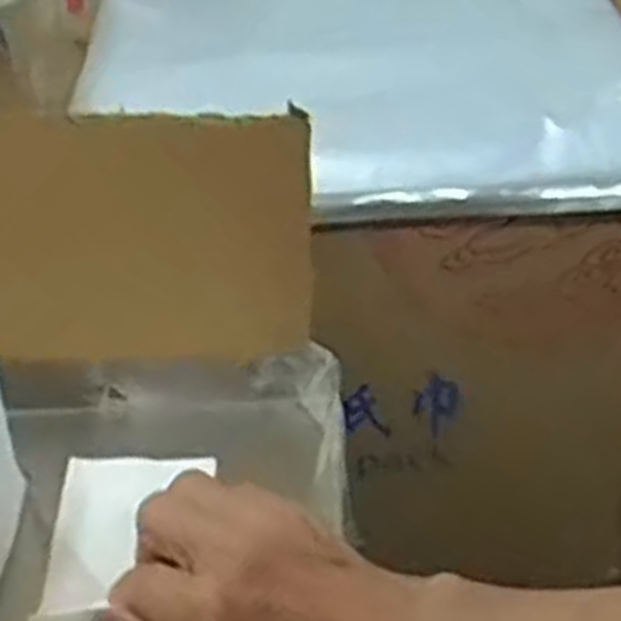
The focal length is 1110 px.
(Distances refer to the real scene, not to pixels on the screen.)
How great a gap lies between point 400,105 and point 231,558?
331 mm

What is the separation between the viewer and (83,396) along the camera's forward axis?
1.762 ft

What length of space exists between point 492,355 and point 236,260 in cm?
23.6

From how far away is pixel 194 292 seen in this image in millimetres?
513

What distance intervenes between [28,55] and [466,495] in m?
0.39

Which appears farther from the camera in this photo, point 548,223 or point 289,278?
point 548,223

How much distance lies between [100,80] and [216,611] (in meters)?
0.42

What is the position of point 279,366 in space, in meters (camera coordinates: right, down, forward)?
(-0.015, 0.027, 0.537)

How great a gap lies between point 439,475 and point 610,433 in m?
0.12

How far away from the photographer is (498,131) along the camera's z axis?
2.015 feet

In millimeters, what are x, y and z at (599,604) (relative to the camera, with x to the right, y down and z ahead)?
(106, 107, 407)

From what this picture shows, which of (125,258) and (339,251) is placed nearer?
(125,258)

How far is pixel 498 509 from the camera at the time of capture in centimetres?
75.9

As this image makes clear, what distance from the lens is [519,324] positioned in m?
0.67

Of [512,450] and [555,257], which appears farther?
[512,450]

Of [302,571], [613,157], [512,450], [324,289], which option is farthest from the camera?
[512,450]

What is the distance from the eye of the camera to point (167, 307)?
516 millimetres

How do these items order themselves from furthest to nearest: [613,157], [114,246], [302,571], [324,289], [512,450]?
1. [512,450]
2. [324,289]
3. [613,157]
4. [114,246]
5. [302,571]

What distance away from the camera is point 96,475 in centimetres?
50.4

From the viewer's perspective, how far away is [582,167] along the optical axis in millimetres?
593

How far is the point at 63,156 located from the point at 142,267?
0.06 meters

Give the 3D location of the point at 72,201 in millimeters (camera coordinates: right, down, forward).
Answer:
(-103, -47, 482)

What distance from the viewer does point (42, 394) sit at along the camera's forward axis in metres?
0.53
